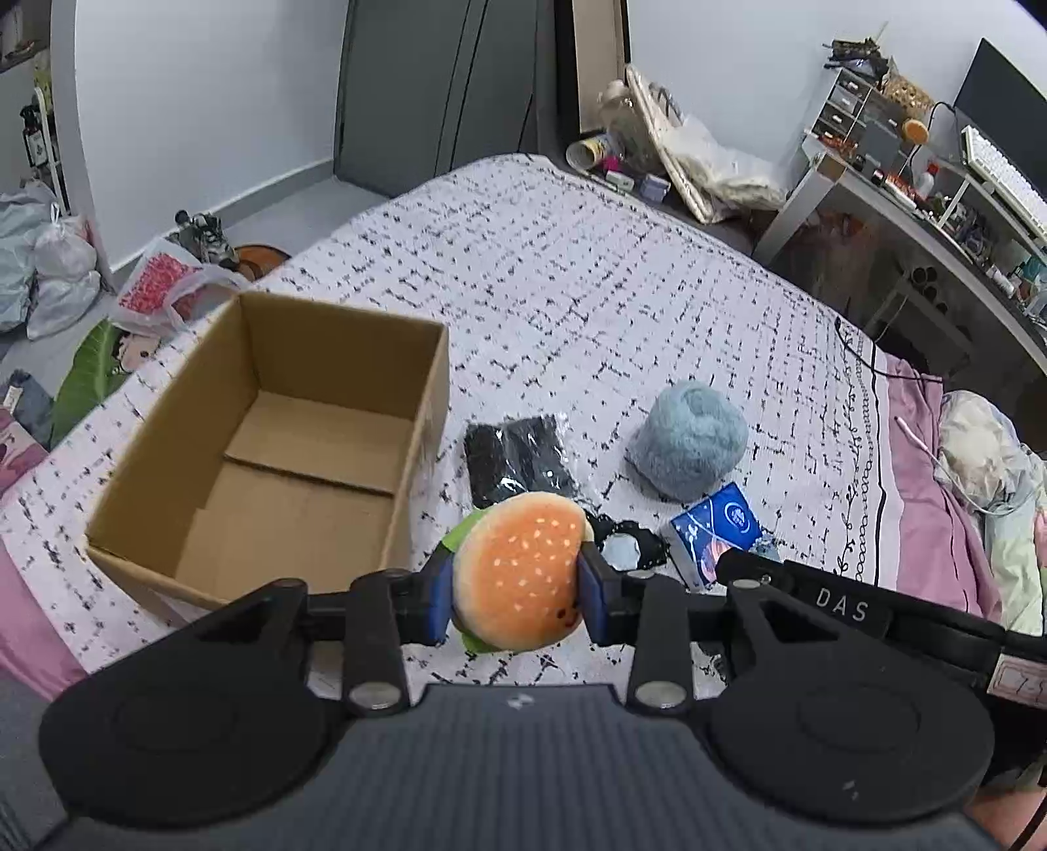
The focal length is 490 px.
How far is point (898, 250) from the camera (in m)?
0.76
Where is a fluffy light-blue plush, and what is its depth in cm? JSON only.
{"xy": [692, 438], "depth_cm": 31.1}
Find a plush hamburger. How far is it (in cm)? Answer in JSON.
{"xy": [514, 562], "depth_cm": 12.7}
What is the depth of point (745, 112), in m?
0.85
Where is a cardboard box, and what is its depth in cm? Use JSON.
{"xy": [274, 462], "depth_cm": 30.3}
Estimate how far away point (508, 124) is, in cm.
114.2
